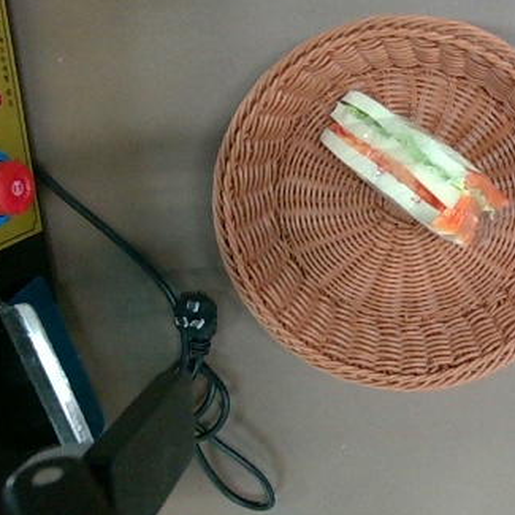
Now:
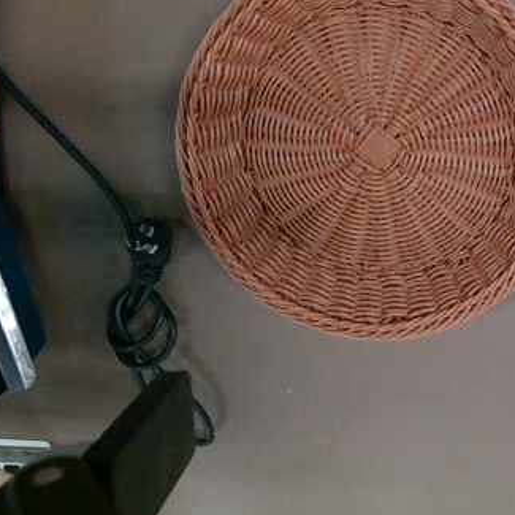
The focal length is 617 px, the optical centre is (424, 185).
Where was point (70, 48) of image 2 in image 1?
[104, 141]
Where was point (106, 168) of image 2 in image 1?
[148, 250]
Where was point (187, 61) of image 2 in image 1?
[218, 142]
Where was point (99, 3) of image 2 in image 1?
[127, 96]
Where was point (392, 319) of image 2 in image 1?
[438, 367]
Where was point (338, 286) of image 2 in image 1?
[382, 340]
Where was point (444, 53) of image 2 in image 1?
[460, 106]
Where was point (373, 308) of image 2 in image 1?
[418, 358]
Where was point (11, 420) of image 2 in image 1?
hidden
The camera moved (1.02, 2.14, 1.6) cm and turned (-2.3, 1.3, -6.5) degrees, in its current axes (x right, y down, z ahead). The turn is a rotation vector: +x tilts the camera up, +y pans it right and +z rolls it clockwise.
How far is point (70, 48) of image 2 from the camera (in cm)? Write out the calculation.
Match in image 1: (104, 141)
Lens distortion: small
With the camera's turn undone = (104, 141) rotated by (2.3, -1.3, 6.5) degrees = (93, 78)
Parallax in y = 78 - 48 = 30 px
Pixels from centre = 78 - 185 = -107 px
Depth = (focal length * move down - pixels from centre * move ahead) / parallax = (617 * 2.14 - (-107) * 1.6) / 30 = (1320.38 - (-171.2)) / 30 = 1491.58 / 30 = 49.7 cm
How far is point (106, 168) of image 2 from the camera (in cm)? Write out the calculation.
Match in image 1: (148, 250)
Lens distortion: small
With the camera's turn undone = (148, 250) rotated by (2.3, -1.3, 6.5) degrees = (127, 193)
Parallax in y = 193 - 168 = 25 px
Pixels from centre = 193 - 185 = 8 px
Depth = (focal length * move down - pixels from centre * move ahead) / parallax = (617 * 2.14 - 8 * 1.6) / 25 = (1320.38 - 12.8) / 25 = 1307.58 / 25 = 52.3 cm
